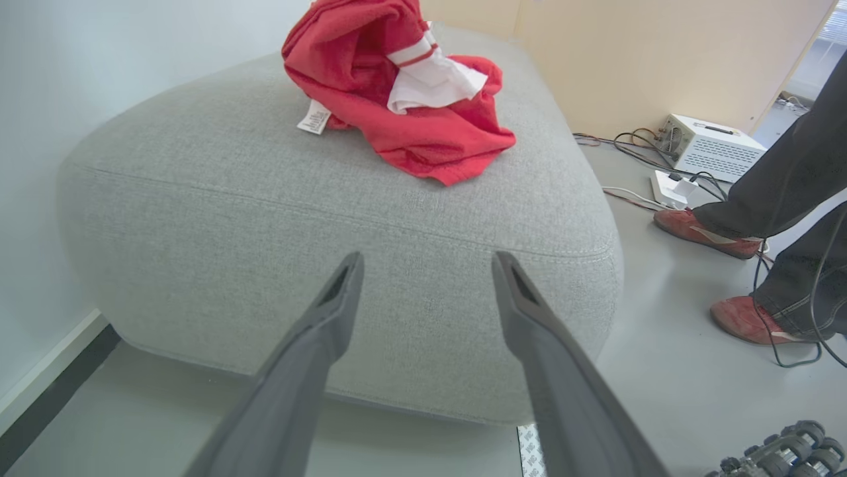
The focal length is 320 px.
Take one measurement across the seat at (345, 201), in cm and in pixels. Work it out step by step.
True size: about 49.1 cm
Endpoints: (75, 148), (622, 257)
Apparent size = sqrt((622 - 75)^2 + (257 - 148)^2) = 558 px
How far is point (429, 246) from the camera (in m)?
0.25
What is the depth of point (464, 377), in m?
0.29
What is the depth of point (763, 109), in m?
1.18
